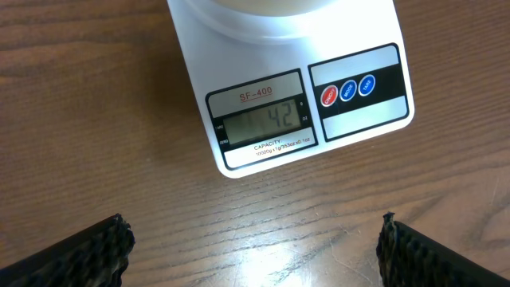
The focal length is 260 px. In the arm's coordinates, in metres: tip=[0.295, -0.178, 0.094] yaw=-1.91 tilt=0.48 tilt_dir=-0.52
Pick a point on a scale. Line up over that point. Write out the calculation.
Scale: pixel (300, 76)
Going straight down, the gripper lands at: (242, 191)
Gap right in the image ≈ 0.037 m
Gap up in the image ≈ 0.082 m
Image right, in the arm's axes = (cos(yaw), sin(yaw)) = (cos(-1.91), sin(-1.91)) = (-0.333, -0.943)
Image up, in the arm's axes = (-sin(yaw), cos(yaw)) = (0.943, -0.333)
Move = gap right × image right + gap up × image up = 0.037 × (-0.333, -0.943) + 0.082 × (0.943, -0.333) = (0.065, -0.062) m
Target = tip + move = (0.295, -0.178) + (0.065, -0.062) = (0.360, -0.240) m
Length of the move = √(0.065² + (-0.062)²) = 0.090 m
Lined up already (within 0.02 m)? 0.090 ≥ 0.02, so no
